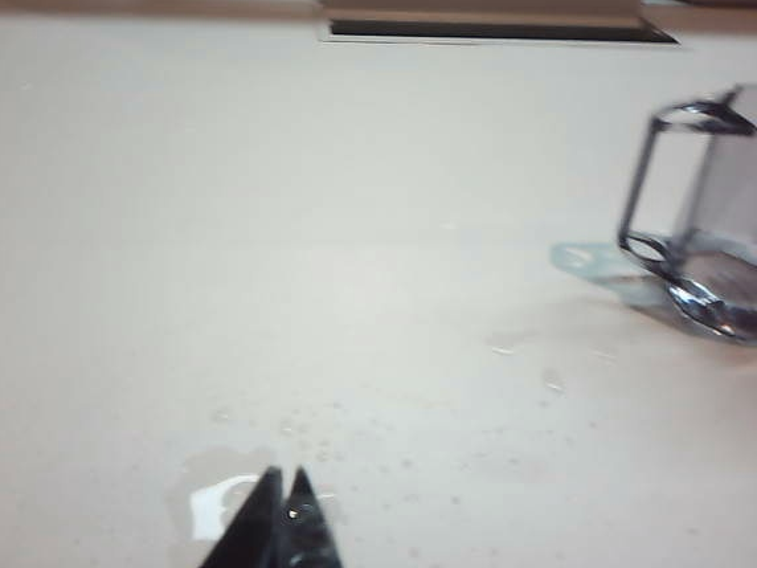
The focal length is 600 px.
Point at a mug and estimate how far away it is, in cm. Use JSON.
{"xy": [698, 231], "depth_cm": 28.4}
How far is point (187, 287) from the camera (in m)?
0.30
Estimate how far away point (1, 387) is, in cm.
25.0
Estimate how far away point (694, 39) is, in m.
0.66
